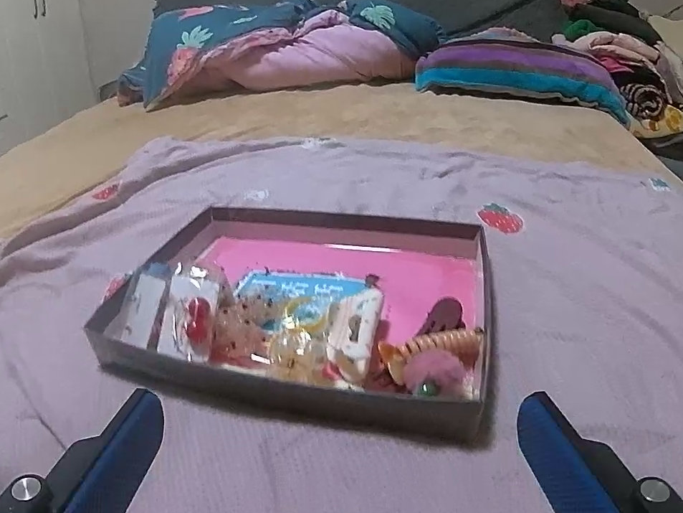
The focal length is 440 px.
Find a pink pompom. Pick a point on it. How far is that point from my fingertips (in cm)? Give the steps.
Where the fingertips would meet: pixel (344, 395), depth ~ 12.9 cm
Pink pompom: pixel (441, 367), depth ~ 26.8 cm
Ahead = object depth - fingertip depth = 26.8 - 12.9 = 13.9 cm
Right of the fingertips ~ 6.3 cm
Down from the fingertips ~ 2.2 cm
Distance = sqrt(ahead**2 + right**2 + down**2) = sqrt(13.9**2 + 6.3**2 + 2.2**2) = 15.4 cm
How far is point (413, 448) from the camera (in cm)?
25.7
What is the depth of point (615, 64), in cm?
123.1
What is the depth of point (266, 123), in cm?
96.5
